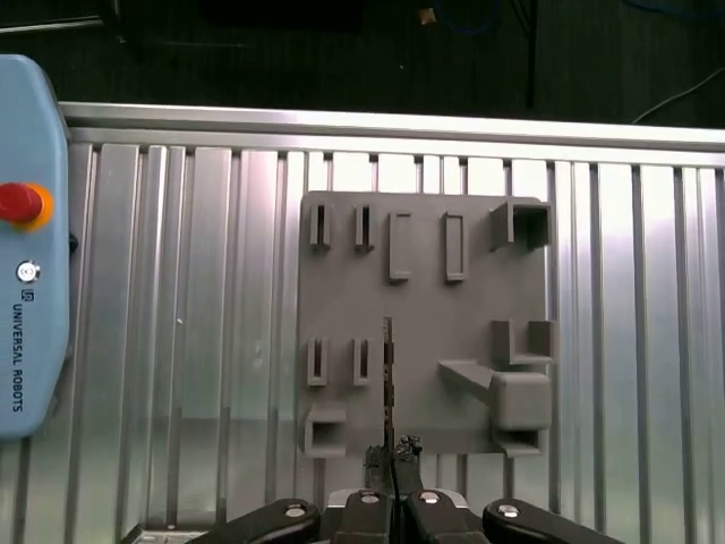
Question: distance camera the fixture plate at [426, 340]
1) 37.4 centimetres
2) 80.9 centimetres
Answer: 1

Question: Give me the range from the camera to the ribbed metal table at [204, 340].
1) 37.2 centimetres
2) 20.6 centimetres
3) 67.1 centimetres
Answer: 1

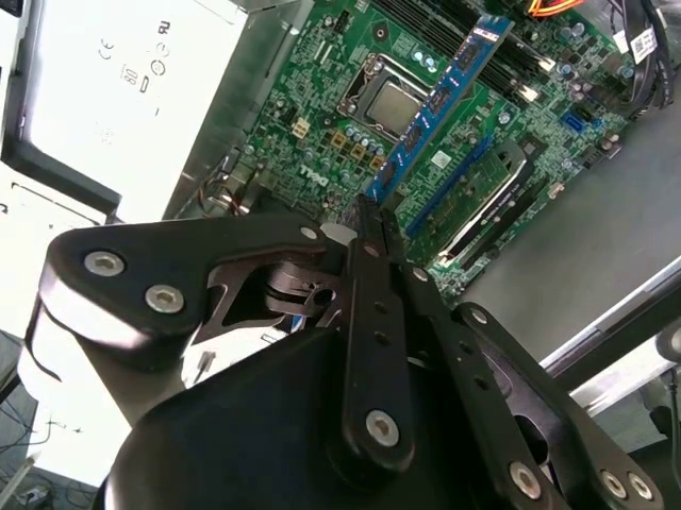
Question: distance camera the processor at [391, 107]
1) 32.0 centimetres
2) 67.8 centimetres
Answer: 1

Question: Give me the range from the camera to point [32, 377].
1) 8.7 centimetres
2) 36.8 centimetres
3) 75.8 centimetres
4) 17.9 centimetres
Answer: 1

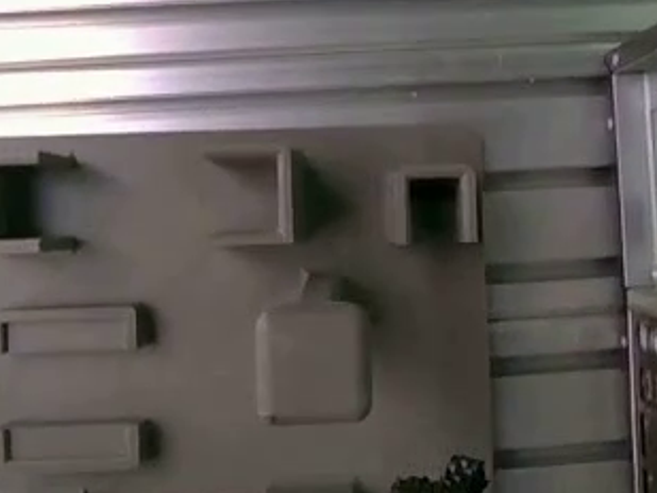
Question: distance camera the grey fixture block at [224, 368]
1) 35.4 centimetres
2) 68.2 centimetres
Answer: 1

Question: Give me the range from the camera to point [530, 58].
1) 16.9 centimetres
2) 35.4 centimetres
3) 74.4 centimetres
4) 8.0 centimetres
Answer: 2

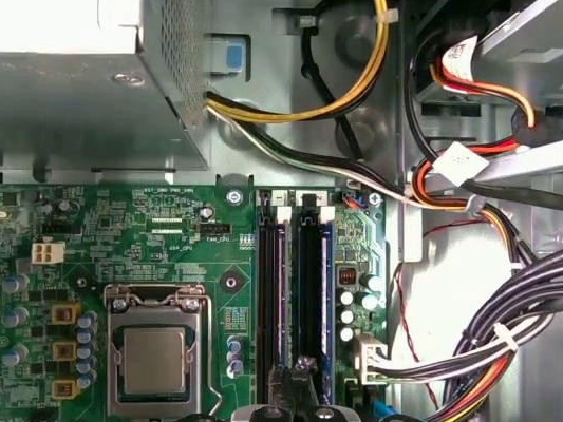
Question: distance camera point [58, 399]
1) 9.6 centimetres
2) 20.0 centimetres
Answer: 2

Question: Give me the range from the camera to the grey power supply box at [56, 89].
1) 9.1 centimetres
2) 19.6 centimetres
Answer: 1

